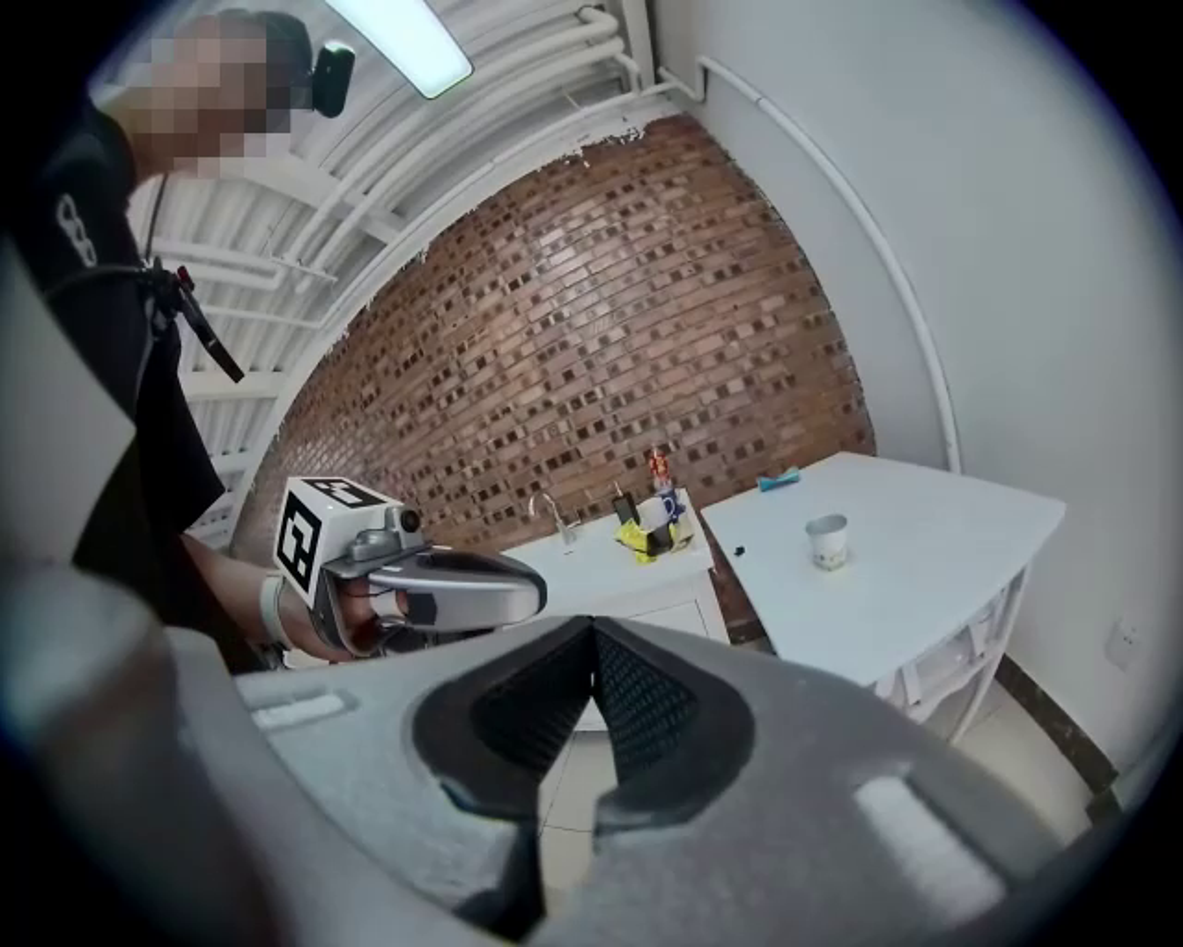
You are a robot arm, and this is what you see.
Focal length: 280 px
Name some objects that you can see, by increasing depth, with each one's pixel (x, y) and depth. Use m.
white paper cup: [827, 535], 0.374 m
small black object: [660, 539], 0.807 m
yellow cloth: [633, 535], 0.865 m

